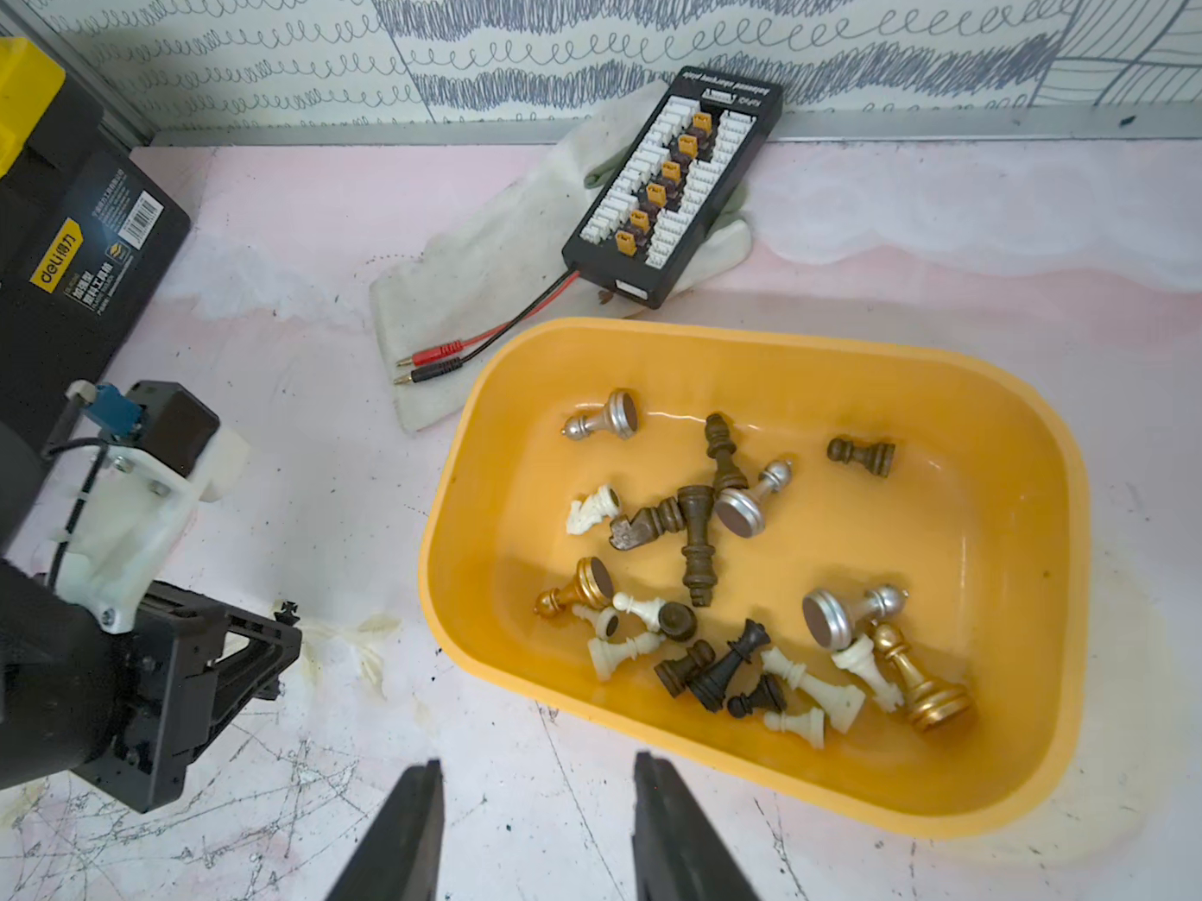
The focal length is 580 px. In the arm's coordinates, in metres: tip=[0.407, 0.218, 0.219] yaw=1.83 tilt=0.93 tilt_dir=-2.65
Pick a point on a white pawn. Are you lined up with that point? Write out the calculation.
White pawn: pixel (839, 699)
Where the gripper would land if it went straight down: (658, 766)
Gap right in the image ≈ 0.079 m
Gap up in the image ≈ 0.025 m
Image right, in the arm's axes = (cos(yaw), sin(yaw)) = (cos(1.83), sin(1.83)) = (-0.256, 0.967)
Image up, in the arm's axes = (-sin(yaw), cos(yaw)) = (-0.967, -0.256)
Move = gap right × image right + gap up × image up = 0.079 × (-0.256, 0.967) + 0.025 × (-0.967, -0.256) = (-0.044, 0.070) m
New position = tip + move = (0.407, 0.218) + (-0.044, 0.070) = (0.363, 0.288) m
Distance to move = √((-0.044)² + 0.070²) = 0.083 m
Lined up (within 0.02 m)? 0.083 ≥ 0.02, so no
